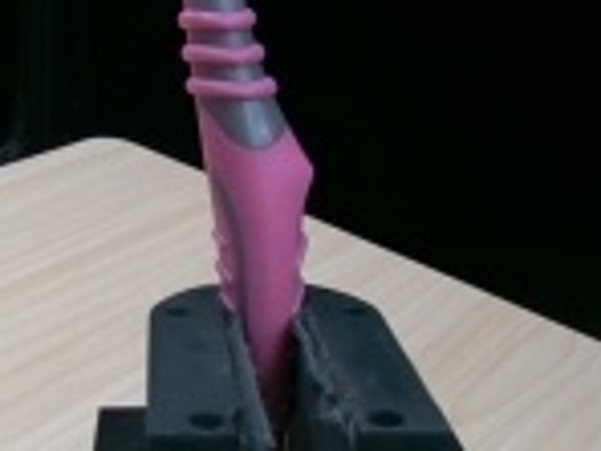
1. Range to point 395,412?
It's about 3.1 in away.
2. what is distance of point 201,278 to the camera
Close to 19.9 in.
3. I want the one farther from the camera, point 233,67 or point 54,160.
Point 54,160 is more distant.
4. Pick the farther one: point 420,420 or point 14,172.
Point 14,172 lies farther out.
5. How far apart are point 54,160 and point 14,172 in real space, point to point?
About 1.5 in apart.
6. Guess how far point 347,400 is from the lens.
The depth is 3.2 in.
